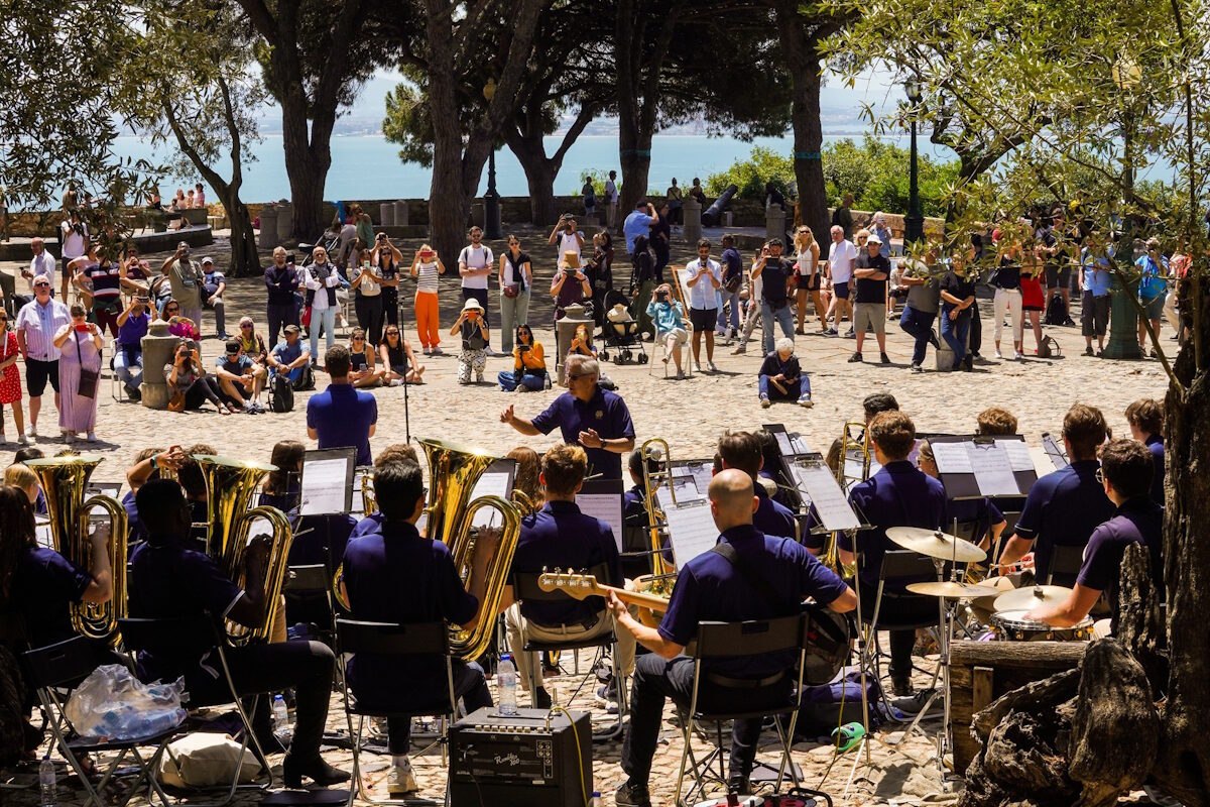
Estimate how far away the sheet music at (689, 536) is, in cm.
670.3
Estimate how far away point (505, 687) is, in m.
6.363
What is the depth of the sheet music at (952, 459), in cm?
849.2
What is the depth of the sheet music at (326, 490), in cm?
785.9
